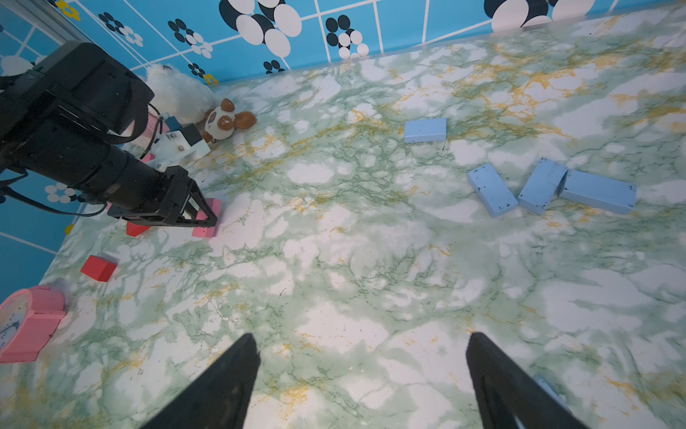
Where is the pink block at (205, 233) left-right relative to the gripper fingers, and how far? Roughly 24.5 centimeters left for the pink block at (205, 233).
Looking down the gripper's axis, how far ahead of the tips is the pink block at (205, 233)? Approximately 26.4 centimeters.
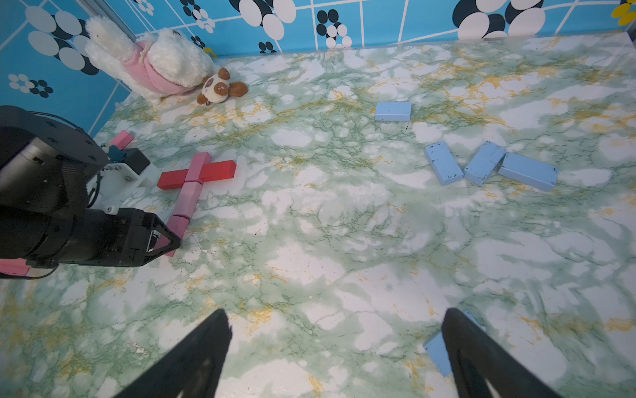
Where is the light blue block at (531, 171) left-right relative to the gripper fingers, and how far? Roughly 26.2 centimeters right for the light blue block at (531, 171).
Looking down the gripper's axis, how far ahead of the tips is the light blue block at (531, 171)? Approximately 21.4 centimeters.
